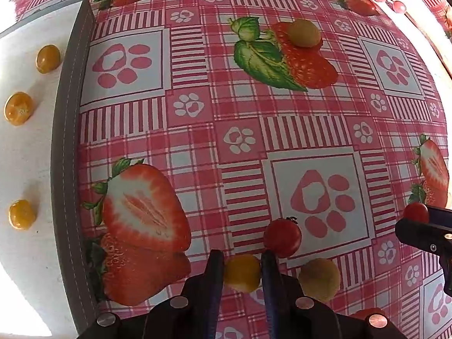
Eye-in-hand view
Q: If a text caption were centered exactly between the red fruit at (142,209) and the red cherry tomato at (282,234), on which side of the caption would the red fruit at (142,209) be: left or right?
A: left
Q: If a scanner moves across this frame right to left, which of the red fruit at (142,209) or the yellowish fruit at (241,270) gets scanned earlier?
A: the yellowish fruit
